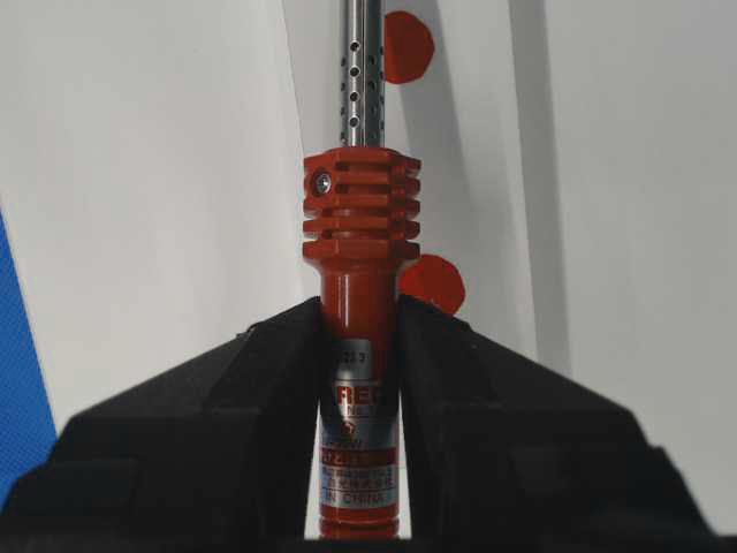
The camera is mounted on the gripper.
- Do you think the surface at column 637, row 125 or the soldering iron seen at column 359, row 207 is closer to the camera? Reply in plain English.
- When the surface at column 637, row 125 and the soldering iron seen at column 359, row 207 are compared by distance to the camera, the closer is the soldering iron seen at column 359, row 207.
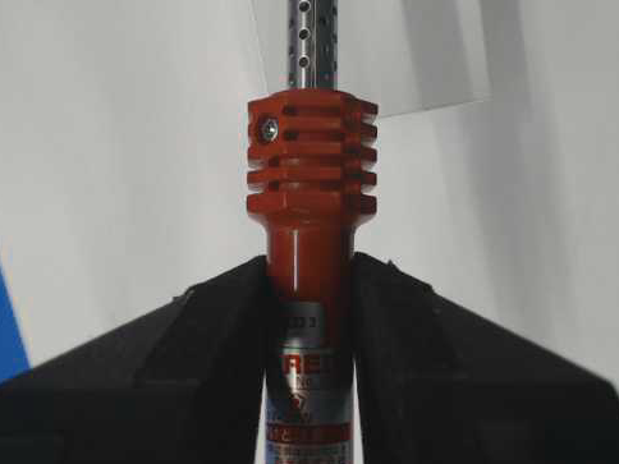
- Do you think the surface at column 508, row 361 or the surface at column 475, row 178 is closer to the camera? Reply in plain English.
- When the surface at column 508, row 361 and the surface at column 475, row 178 are compared by distance to the camera, the closer is the surface at column 508, row 361.
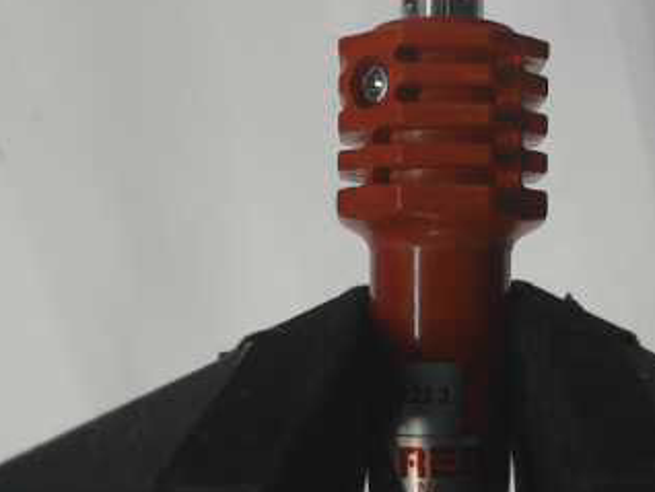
- Do you think the surface at column 328, row 73 or the soldering iron seen at column 439, row 173 is closer to the camera? Reply in plain English.
- When the surface at column 328, row 73 and the soldering iron seen at column 439, row 173 are compared by distance to the camera, the closer is the soldering iron seen at column 439, row 173.
